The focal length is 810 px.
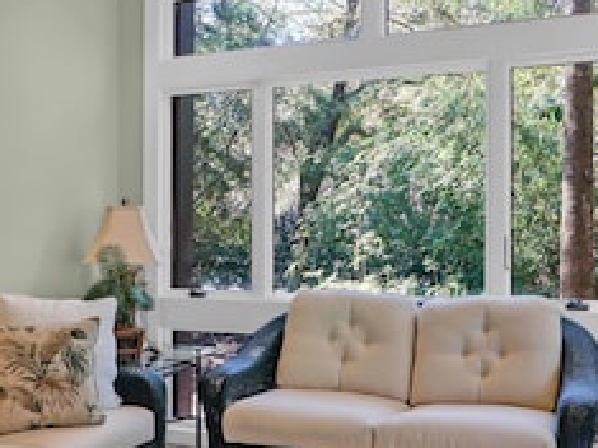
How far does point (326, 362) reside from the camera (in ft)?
12.6

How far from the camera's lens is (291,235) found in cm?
468

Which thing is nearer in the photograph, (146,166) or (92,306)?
(92,306)

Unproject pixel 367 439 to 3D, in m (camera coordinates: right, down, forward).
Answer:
(0.27, 0.86, 3.21)

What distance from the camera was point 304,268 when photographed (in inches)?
183

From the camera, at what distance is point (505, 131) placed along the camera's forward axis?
416 centimetres

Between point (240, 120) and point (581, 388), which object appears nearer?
point (581, 388)

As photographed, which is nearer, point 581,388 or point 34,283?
point 581,388

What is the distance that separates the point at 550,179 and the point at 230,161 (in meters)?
1.83

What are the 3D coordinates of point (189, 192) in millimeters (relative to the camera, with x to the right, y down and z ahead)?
(-684, -194, 4957)

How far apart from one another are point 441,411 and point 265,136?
80.6 inches

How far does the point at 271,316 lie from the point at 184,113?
54.5 inches

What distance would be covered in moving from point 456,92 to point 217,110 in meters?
1.44

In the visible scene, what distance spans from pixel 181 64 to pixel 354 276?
5.43 feet

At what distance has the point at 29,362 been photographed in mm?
3162

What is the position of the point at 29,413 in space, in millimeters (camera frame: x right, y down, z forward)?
(-1062, 745, 3092)

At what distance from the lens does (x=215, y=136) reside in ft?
16.0

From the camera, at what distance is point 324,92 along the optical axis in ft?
15.1

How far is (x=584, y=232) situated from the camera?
4.04 metres

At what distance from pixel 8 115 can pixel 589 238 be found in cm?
295

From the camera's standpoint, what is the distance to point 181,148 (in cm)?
497
